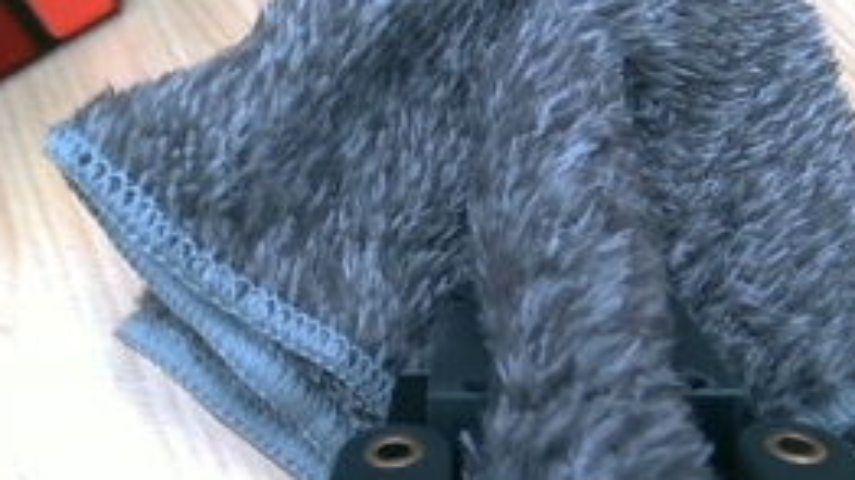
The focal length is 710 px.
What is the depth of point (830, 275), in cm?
9.6
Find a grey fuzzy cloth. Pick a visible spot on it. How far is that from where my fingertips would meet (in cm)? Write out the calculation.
Where the fingertips would meet: at (551, 325), depth ≈ 11.2 cm
Grey fuzzy cloth: at (523, 109), depth ≈ 8.9 cm
Ahead = object depth - fingertip depth = 8.9 - 11.2 = -2.3 cm
Right of the fingertips ≈ -0.5 cm
Down from the fingertips ≈ -2.8 cm
Distance = sqrt(ahead^2 + right^2 + down^2) = sqrt((-2.3)^2 + (-0.5)^2 + (-2.8)^2) = 3.7 cm
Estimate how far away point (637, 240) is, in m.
0.08
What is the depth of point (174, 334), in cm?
10.4
